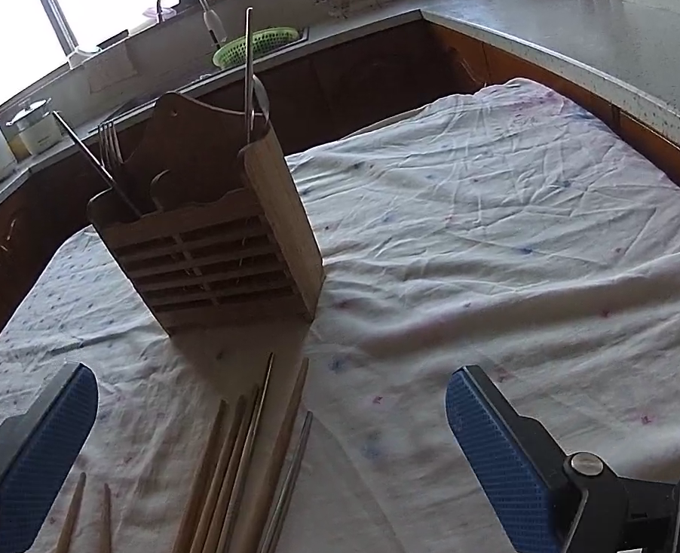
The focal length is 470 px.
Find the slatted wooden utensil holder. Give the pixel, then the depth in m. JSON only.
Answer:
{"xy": [209, 234], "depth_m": 0.317}

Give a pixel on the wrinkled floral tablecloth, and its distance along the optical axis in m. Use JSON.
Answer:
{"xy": [522, 211], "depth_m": 0.372}

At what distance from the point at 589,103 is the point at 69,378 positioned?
58.4cm

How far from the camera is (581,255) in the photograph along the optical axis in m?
0.309

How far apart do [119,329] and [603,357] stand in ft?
1.355

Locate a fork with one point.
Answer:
[107,142]

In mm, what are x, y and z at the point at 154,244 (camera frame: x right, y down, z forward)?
(-139, -23, 329)

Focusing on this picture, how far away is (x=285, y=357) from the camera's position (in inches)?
12.98

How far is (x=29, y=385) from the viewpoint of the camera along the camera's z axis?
38.2cm

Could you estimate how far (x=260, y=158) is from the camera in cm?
30.0

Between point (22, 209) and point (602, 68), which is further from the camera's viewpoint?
point (22, 209)

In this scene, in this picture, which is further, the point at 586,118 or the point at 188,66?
the point at 188,66

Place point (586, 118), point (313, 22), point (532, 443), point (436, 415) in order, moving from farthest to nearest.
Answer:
point (313, 22)
point (586, 118)
point (436, 415)
point (532, 443)

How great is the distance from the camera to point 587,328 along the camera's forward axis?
10.17 inches

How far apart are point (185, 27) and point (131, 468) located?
1.770 meters

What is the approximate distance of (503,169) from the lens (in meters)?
0.433

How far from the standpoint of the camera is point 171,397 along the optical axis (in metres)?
0.325

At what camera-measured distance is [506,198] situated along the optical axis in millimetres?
392

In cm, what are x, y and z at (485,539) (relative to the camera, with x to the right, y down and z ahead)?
(7.2, 12.3, 18.6)

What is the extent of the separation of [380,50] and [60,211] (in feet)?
4.046
